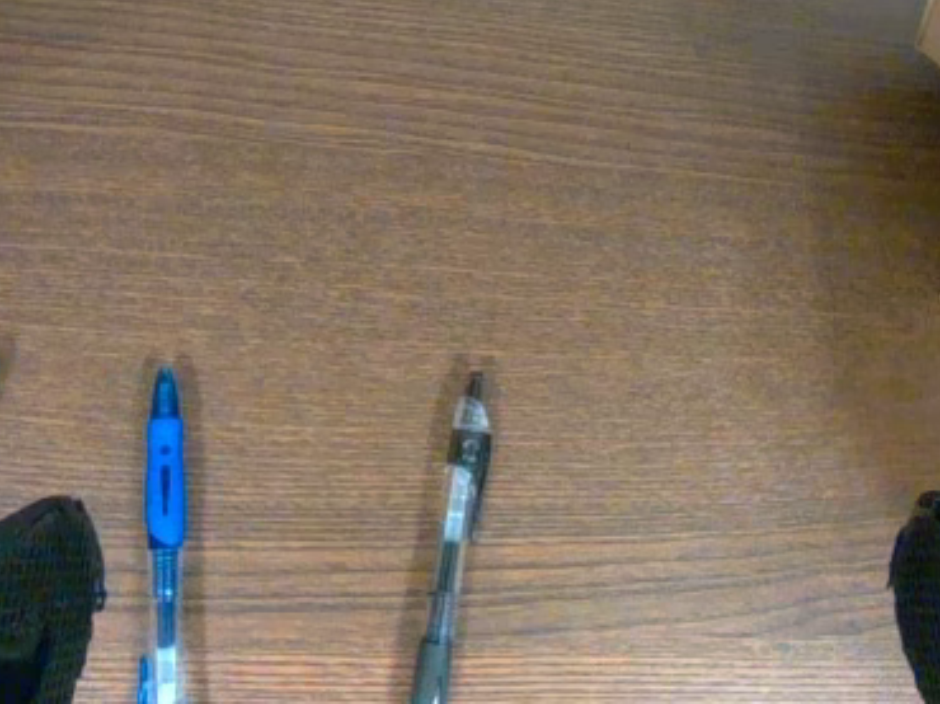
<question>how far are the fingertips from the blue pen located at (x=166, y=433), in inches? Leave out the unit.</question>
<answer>8.1</answer>
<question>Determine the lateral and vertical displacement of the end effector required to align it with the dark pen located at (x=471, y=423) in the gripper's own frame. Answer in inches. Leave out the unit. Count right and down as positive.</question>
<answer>[-0.5, 4.3]</answer>
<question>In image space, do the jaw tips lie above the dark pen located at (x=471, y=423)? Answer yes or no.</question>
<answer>No</answer>
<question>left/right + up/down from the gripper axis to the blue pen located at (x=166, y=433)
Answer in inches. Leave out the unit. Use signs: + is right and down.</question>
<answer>[-4.4, 3.9]</answer>
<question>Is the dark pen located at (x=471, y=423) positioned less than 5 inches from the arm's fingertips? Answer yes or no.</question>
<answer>No</answer>
